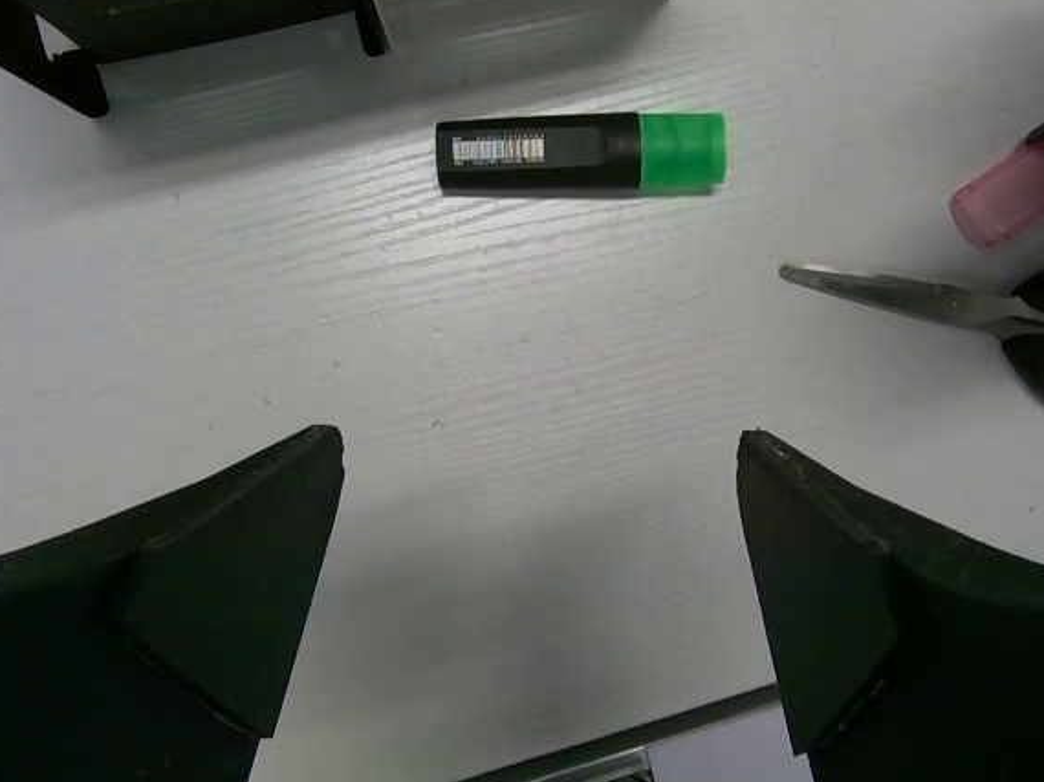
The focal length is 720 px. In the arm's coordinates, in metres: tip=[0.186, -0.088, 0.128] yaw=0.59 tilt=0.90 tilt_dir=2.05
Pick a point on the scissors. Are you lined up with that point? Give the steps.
Scissors: at (1041, 328)
Spot straight below the gripper: (508, 412)
Error right in the image ≈ 0.212 m
Error up in the image ≈ 0.031 m
Image right, in the arm's axes = (cos(yaw), sin(yaw)) = (cos(0.59), sin(0.59)) = (0.831, 0.556)
Image up, in the arm's axes = (-sin(yaw), cos(yaw)) = (-0.556, 0.831)
Move = error right × image right + error up × image up = 0.212 × (0.831, 0.556) + 0.031 × (-0.556, 0.831) = (0.159, 0.144) m
Target = tip + move = (0.186, -0.088) + (0.159, 0.144) = (0.345, 0.056) m
Length of the move = √(0.159² + 0.144²) = 0.215 m
Lined up (within 0.02 m)? 0.215 ≥ 0.02, so no
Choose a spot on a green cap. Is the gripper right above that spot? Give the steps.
Green cap: at (682, 145)
Spot straight below the gripper: (508, 412)
Error right in the image ≈ 0.061 m
Error up in the image ≈ 0.095 m
Image right, in the arm's axes = (cos(yaw), sin(yaw)) = (cos(0.59), sin(0.59)) = (0.831, 0.556)
Image up, in the arm's axes = (-sin(yaw), cos(yaw)) = (-0.556, 0.831)
Move = error right × image right + error up × image up = 0.061 × (0.831, 0.556) + 0.095 × (-0.556, 0.831) = (-0.002, 0.113) m
Target = tip + move = (0.186, -0.088) + (-0.002, 0.113) = (0.184, 0.025) m
Length of the move = √((-0.002)² + 0.113²) = 0.113 m
Lined up (within 0.02 m)? 0.113 ≥ 0.02, so no
